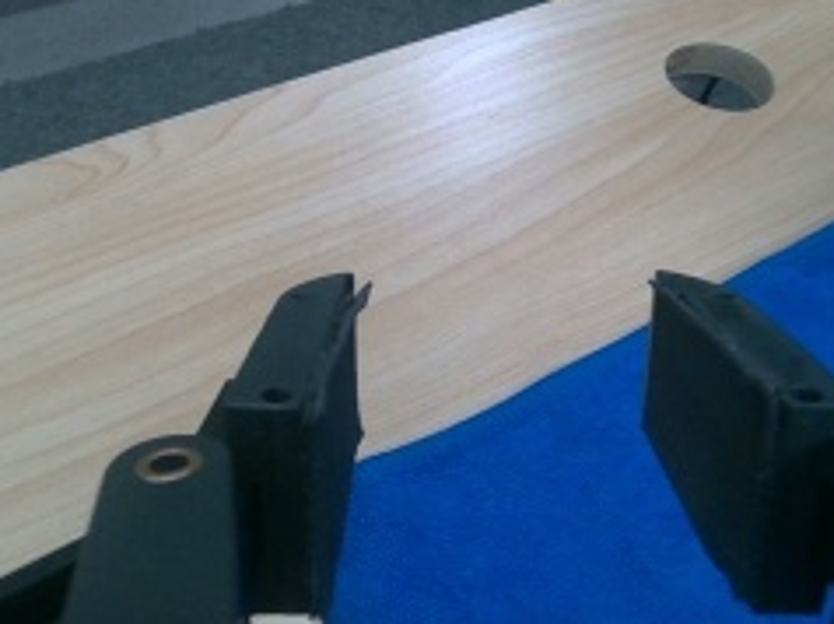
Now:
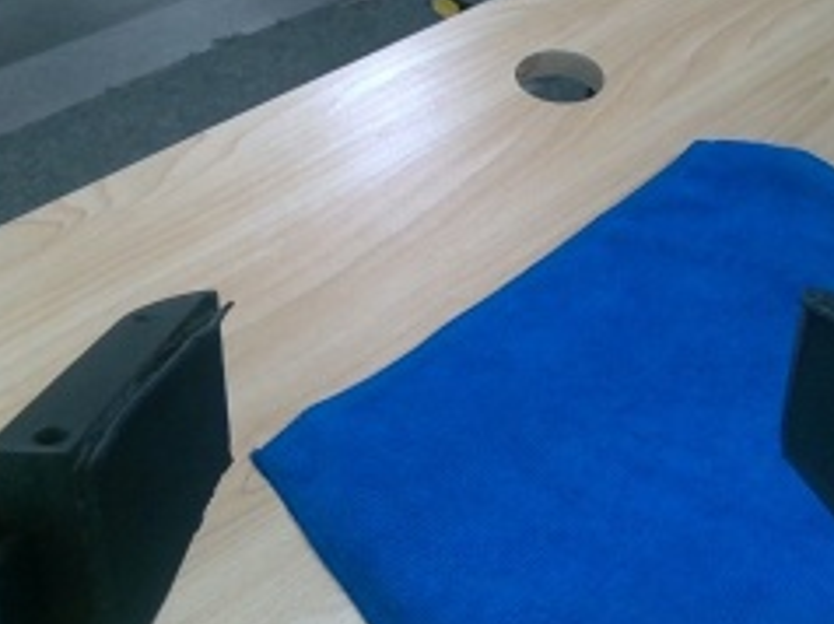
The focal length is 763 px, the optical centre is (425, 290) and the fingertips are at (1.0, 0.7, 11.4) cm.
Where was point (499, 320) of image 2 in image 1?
[619, 379]
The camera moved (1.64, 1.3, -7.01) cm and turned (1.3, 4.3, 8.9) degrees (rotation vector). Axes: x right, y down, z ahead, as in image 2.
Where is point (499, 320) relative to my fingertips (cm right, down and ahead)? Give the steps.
Same point in image 1: (619, 379)
Lens distortion: small
Without the rotation = (619, 379) rotated by (-1.3, -4.3, -8.9) degrees = (572, 369)
Parallax in x = 572 - 499 = 73 px
Pixels from centre = 572 - 425 = 147 px
Depth = (focal length × move right - pixels from centre × move ahead) / parallax = (763 × 1.64 - 147 × (-7.01)) / 73 = (1251.32 - (-1030.47)) / 73 = 2281.79 / 73 = 31.3 cm
Right of the camera = (x - centre x) × depth / focal length = (499 - 425) × 31.3 / 763 = 3.0 cm
Down from the camera = (y - centre y) × depth / focal length = (320 - 290) × 31.3 / 763 = 1.2 cm
From the fingertips = (right, down, depth) - fingertips = (3.0, 1.2, 31.3) - (1.0, 0.7, 11.4) = (2.0, 0.5, 19.9) cm
Between the fingers? no
